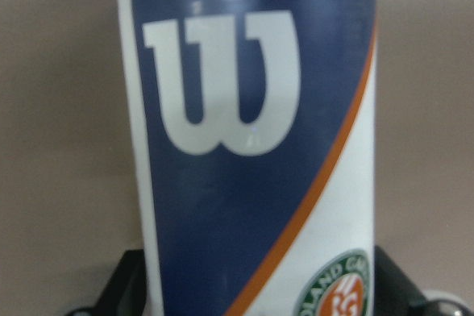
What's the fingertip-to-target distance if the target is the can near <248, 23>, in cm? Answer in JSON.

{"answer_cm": 10.4}

